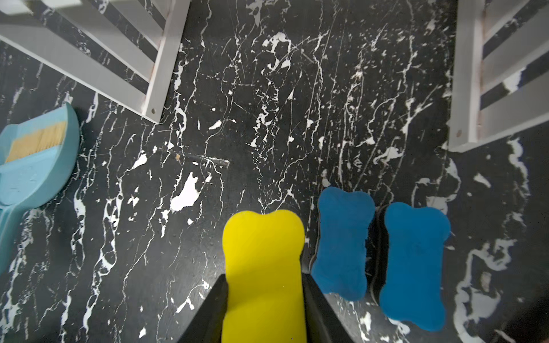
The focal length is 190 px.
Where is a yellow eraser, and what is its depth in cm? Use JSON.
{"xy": [264, 239], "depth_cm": 8.9}
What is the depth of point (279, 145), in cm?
18.2
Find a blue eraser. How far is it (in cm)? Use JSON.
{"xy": [347, 210], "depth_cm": 14.0}
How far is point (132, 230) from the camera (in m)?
0.210
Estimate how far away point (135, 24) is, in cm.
18.6
